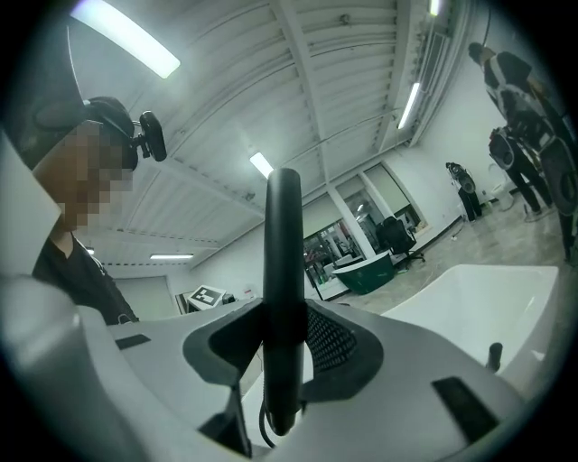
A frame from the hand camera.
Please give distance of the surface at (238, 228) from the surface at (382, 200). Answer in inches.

I'd say 146.5in.

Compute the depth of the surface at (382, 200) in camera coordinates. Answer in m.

About 2.775m from the camera.

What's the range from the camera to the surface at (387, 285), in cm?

I'd say 200.3cm.

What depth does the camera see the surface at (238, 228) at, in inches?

143.1in from the camera.

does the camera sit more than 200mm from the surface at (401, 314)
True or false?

True.

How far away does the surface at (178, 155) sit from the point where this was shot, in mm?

Approximately 1212mm.

